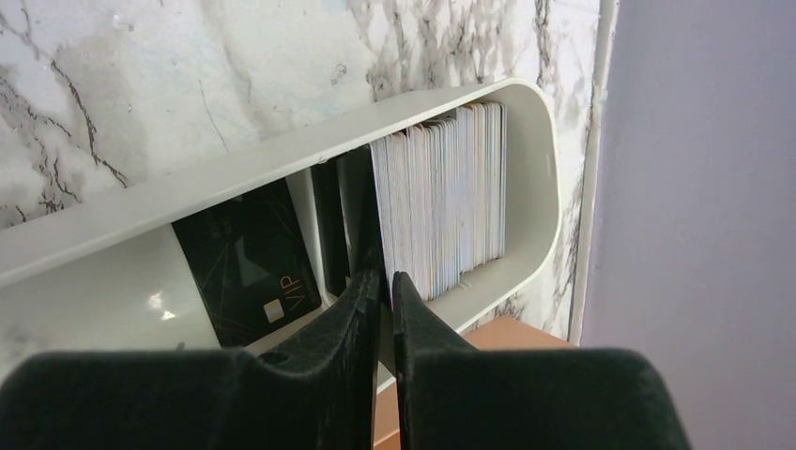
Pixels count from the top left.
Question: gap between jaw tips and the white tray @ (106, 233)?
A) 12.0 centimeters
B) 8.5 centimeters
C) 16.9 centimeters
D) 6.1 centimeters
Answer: B

